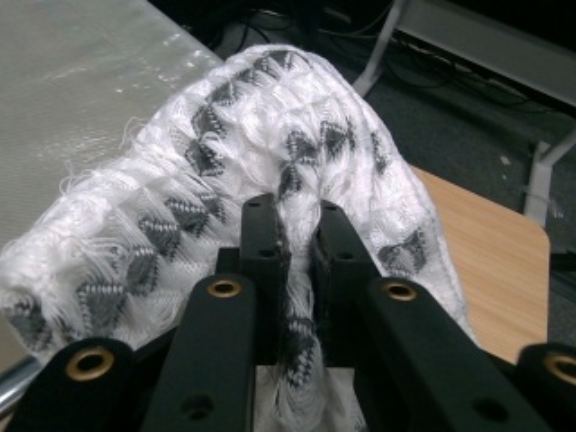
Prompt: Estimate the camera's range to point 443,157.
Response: 146 cm

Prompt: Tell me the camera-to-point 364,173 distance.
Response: 13 cm

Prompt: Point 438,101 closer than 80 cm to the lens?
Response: No

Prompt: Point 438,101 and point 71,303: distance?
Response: 178 cm

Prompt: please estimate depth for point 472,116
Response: 166 cm

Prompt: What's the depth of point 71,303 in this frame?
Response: 9 cm

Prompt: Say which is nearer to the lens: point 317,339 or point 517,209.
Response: Point 317,339

